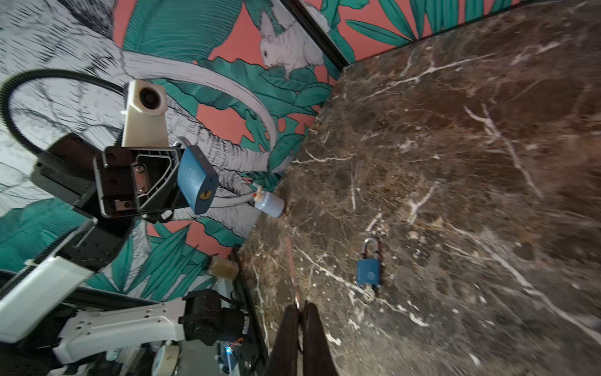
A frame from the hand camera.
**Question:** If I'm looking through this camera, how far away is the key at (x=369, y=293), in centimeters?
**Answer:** 31.3 cm.

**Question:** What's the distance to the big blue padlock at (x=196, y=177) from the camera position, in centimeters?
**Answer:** 17.3 cm.

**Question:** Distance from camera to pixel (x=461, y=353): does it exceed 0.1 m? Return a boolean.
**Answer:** True

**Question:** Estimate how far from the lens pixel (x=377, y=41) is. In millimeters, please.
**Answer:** 590 mm.

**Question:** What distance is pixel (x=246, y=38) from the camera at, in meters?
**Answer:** 0.626 m.

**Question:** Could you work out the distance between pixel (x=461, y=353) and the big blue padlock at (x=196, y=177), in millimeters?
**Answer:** 304 mm.

